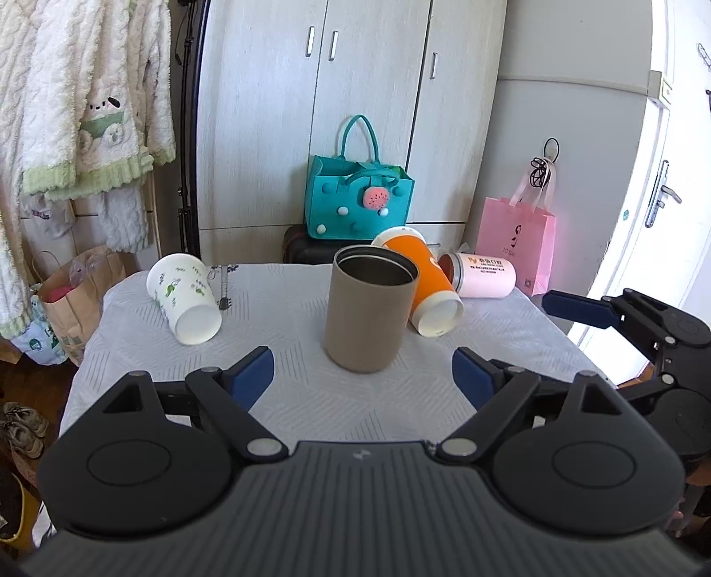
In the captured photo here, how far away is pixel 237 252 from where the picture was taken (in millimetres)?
1016

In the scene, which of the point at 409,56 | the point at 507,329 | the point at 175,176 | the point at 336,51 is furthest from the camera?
the point at 175,176

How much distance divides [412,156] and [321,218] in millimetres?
428

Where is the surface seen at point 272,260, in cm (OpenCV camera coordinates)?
(-28.8, -4.5, 107.5)

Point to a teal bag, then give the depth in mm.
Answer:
(358, 204), 876 mm

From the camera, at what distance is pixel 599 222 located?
72.8 cm

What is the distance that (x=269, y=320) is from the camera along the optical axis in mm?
347

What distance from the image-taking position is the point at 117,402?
0.068 m

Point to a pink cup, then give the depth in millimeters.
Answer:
[485, 274], 422 millimeters

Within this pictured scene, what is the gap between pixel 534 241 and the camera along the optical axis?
0.890 meters

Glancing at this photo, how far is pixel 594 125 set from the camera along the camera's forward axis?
2.276 feet

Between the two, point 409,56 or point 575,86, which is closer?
point 575,86

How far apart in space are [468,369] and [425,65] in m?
1.088

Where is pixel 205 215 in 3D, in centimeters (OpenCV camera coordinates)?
(-46.2, -17.7, 91.7)

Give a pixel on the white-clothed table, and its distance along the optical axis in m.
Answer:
[285, 399], 0.259 m

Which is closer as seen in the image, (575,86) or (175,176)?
(575,86)

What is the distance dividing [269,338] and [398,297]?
14.5 cm

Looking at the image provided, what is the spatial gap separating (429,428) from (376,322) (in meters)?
0.102

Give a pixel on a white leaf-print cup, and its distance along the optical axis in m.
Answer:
(185, 299), 0.273 m

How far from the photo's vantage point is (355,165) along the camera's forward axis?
0.935m

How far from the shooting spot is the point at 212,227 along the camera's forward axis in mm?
943

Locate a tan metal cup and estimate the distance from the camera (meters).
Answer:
(369, 310), 0.260 meters

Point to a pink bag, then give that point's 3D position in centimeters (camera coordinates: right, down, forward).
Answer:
[517, 240], at (50.7, -10.7, 96.9)
